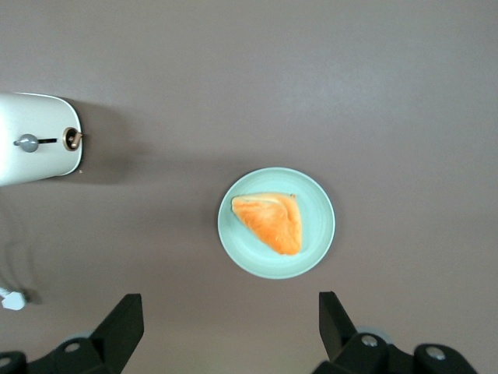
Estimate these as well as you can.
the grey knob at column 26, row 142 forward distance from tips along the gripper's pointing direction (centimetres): 25
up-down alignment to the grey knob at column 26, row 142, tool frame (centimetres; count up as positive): 8
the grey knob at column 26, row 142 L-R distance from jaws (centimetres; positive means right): -29
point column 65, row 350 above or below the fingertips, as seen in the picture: below
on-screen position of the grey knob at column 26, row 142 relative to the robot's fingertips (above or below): above
